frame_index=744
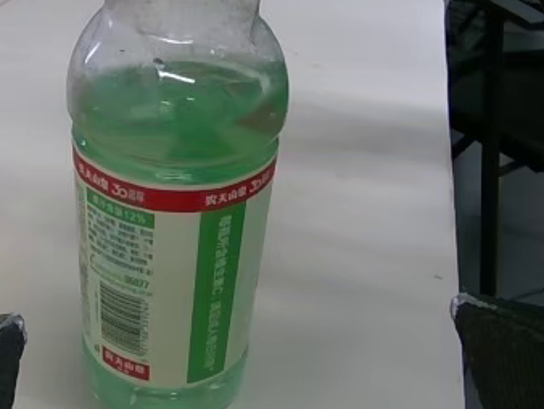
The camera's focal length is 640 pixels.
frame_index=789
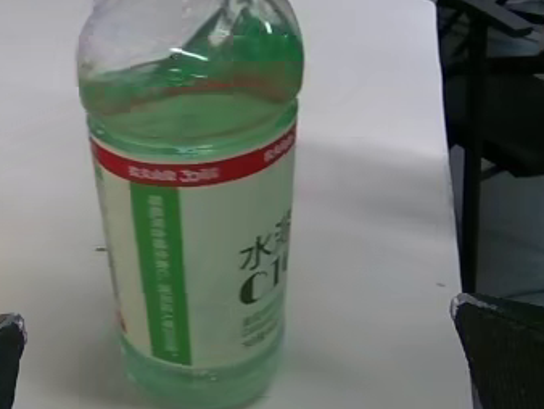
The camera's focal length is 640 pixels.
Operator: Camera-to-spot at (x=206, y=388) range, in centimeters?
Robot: 21.3 cm.
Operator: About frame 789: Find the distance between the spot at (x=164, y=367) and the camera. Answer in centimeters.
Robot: 20.4 cm.
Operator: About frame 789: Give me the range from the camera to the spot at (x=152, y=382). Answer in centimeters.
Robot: 20.8 cm.
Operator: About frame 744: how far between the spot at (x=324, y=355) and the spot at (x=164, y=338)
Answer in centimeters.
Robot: 8.2 cm.
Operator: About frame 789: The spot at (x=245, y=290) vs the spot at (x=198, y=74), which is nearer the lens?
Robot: The spot at (x=198, y=74).
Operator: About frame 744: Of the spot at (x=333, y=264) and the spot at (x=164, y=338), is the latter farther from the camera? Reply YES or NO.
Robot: NO.
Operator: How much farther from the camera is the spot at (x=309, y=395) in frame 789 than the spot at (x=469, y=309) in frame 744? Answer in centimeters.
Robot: 13.1 cm.
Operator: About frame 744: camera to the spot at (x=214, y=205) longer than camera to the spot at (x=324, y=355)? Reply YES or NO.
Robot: NO.
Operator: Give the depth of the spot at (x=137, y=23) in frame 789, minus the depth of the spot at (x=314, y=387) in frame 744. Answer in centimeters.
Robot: -8.9 cm.
